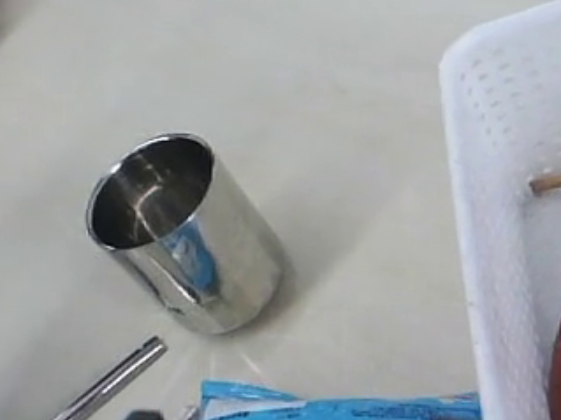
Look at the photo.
Prompt: Is the point at (7, 341) less than 40 inches out from the lens? (yes/no)
Response: Yes.

Prompt: For this image, determine the depth of the basket. Measure in inches.
Response: Approximately 12.2 inches.

